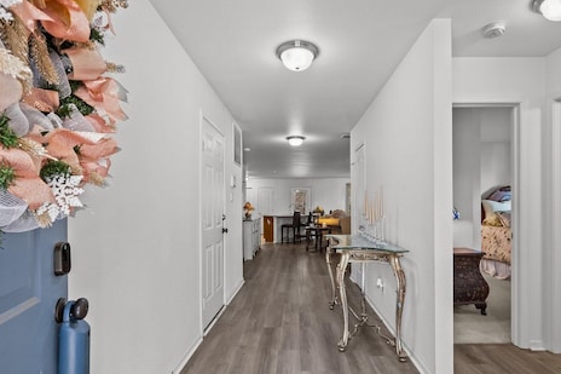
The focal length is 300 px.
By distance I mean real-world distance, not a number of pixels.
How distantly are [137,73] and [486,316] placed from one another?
397 centimetres

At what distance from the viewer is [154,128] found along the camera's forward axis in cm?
194

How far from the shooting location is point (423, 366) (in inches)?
80.5

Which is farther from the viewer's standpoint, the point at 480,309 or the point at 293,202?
the point at 293,202

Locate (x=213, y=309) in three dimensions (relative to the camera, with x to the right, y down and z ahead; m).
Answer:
(-0.69, 1.30, 3.16)

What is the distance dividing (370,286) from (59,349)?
3402mm

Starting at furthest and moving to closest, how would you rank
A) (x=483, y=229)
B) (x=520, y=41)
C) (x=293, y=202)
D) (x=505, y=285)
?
1. (x=293, y=202)
2. (x=483, y=229)
3. (x=505, y=285)
4. (x=520, y=41)

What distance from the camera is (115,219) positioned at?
58.8 inches

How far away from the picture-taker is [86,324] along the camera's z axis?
0.87m

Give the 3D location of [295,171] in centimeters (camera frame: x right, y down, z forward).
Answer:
(55, -49, 1011)

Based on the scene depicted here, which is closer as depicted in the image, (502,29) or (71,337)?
(71,337)

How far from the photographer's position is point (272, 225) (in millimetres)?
11102

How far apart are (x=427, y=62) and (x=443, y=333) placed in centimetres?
188

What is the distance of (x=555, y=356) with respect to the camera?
7.39 ft

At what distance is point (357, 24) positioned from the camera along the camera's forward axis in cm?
217

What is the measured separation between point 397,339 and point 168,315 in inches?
69.6

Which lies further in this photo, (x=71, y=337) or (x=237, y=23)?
(x=237, y=23)

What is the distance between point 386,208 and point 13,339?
115 inches

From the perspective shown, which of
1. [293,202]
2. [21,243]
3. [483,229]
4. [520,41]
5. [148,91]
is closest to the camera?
[21,243]

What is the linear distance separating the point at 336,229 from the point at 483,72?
6611 mm

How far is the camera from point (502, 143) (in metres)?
5.69

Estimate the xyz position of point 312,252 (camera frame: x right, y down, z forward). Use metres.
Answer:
(0.91, 1.81, 8.14)

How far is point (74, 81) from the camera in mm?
800
